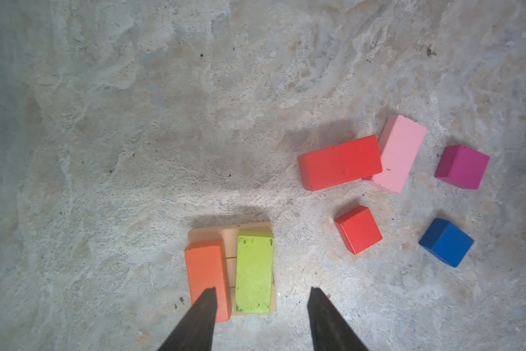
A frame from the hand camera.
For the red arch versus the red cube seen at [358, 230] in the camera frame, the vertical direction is up.
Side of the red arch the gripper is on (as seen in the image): left
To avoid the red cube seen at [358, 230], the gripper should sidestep left.
